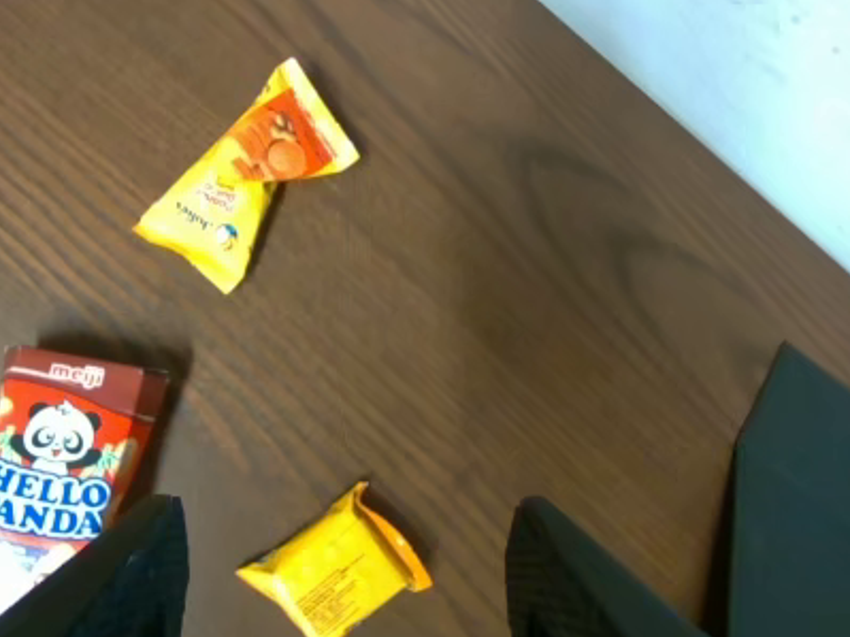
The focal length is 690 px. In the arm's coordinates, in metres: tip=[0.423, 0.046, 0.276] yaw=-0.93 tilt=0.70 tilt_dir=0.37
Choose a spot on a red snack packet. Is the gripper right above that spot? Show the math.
Red snack packet: at (77, 403)
Spot straight below the gripper: (220, 457)
Offset right in the image ≈ -0.068 m
Offset up in the image ≈ 0.026 m
Image right, in the arm's axes = (cos(yaw), sin(yaw)) = (cos(-0.93), sin(-0.93)) = (0.598, -0.802)
Image up, in the arm's axes = (-sin(yaw), cos(yaw)) = (0.802, 0.598)
Move = offset right × image right + offset up × image up = -0.068 × (0.598, -0.802) + 0.026 × (0.802, 0.598) = (-0.020, 0.070) m
New position = tip + move = (0.423, 0.046) + (-0.020, 0.070) = (0.403, 0.116) m
Distance to move = √((-0.020)² + 0.070²) = 0.073 m
Lined up (within 0.02 m)? 0.073 ≥ 0.02, so no
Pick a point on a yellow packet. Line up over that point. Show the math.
Yellow packet: at (348, 563)
Spot straight below the gripper: (220, 457)
Offset right in the image ≈ 0.064 m
Offset up in the image ≈ -0.050 m
Image right, in the arm's axes = (cos(yaw), sin(yaw)) = (cos(-0.93), sin(-0.93)) = (0.598, -0.802)
Image up, in the arm's axes = (-sin(yaw), cos(yaw)) = (0.802, 0.598)
Move = offset right × image right + offset up × image up = 0.064 × (0.598, -0.802) + (-0.050) × (0.802, 0.598) = (-0.002, -0.081) m
New position = tip + move = (0.423, 0.046) + (-0.002, -0.081) = (0.421, -0.035) m
Distance to move = √((-0.002)² + (-0.081)²) = 0.081 m
Lined up before the move (within 0.02 m)? 0.081 ≥ 0.02, so no
